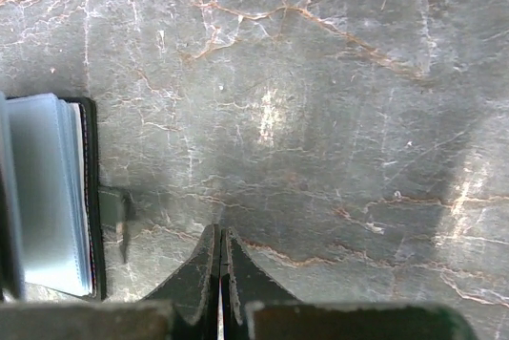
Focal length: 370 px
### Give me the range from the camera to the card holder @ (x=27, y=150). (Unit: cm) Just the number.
17.0

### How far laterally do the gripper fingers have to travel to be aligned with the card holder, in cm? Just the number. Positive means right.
-8.8

